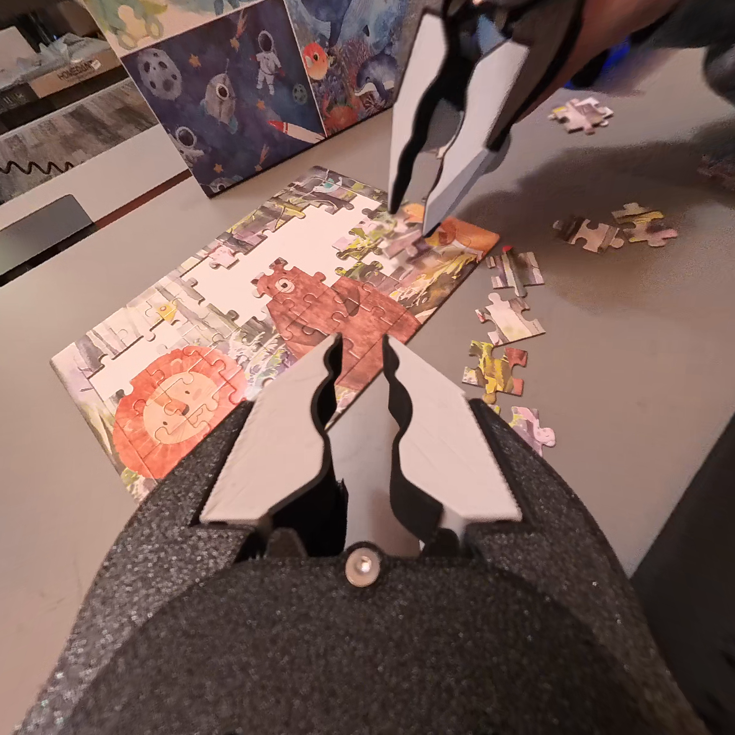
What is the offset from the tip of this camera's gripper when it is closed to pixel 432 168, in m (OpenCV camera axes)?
(0.062, -0.178, 0.146)

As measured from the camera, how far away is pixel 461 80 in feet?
0.633

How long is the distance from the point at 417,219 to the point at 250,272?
0.150 meters

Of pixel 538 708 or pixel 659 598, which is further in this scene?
pixel 659 598

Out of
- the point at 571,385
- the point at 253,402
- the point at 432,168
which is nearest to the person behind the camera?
the point at 253,402

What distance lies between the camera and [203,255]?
0.283 m

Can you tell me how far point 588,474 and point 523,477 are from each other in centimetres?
11.7

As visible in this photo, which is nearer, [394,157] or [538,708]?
[538,708]

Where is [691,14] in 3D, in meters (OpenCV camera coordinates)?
(0.177, -0.193, 0.168)

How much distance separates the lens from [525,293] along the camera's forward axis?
0.698 ft

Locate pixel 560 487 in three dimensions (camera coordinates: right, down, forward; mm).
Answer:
(43, 27, 69)

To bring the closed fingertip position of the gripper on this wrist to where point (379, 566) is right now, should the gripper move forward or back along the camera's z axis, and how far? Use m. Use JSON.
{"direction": "back", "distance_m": 0.101}

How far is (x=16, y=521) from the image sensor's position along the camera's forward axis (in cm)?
18.5

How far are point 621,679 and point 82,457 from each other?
271 millimetres

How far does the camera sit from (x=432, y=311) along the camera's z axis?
0.217 meters

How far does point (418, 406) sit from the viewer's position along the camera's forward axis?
0.092m

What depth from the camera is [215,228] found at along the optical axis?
0.990 feet

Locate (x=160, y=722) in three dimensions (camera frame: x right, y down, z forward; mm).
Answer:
(-25, 43, 37)

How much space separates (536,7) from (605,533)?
0.793 ft

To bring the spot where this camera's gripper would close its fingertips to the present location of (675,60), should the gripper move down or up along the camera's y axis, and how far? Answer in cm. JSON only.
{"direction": "up", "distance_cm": 31.1}

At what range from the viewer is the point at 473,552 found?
0.203 feet

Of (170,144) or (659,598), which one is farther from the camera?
(170,144)

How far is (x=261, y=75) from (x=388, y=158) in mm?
140

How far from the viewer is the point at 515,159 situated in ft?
0.939

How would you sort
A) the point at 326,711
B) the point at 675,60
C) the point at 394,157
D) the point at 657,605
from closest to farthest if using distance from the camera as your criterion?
the point at 326,711 < the point at 657,605 < the point at 394,157 < the point at 675,60

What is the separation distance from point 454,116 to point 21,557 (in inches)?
15.35

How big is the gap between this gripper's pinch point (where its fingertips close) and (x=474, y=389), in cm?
7.7
